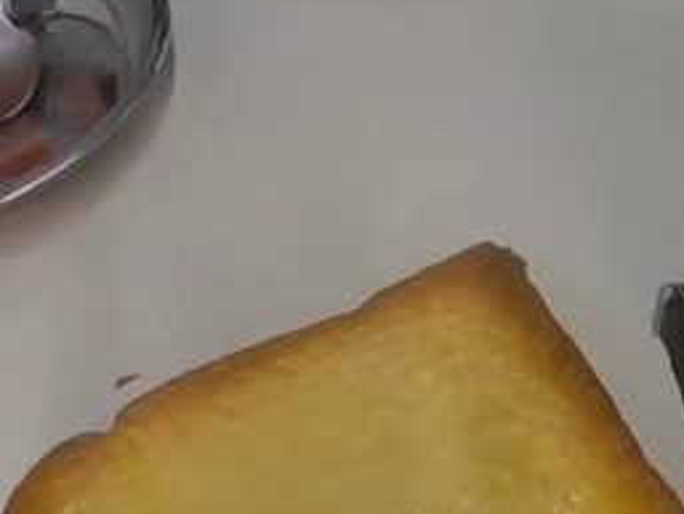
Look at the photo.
camera to the spot at pixel (605, 419) distance pls
Answer: around 21.9 cm
Along the viewing direction, how far away is the spot at pixel (576, 75)?
Answer: around 31.1 cm
Work out how far the spot at pixel (365, 211) is from the camera's viewpoint.
Answer: around 29.1 cm
What's the range from the camera to the spot at pixel (405, 70)?
Answer: around 32.3 cm
What depth does the camera see the spot at pixel (288, 347) at?
Answer: around 24.0 cm
How far does the spot at pixel (288, 347) sit from the spot at pixel (339, 99)?
Answer: around 10.6 cm
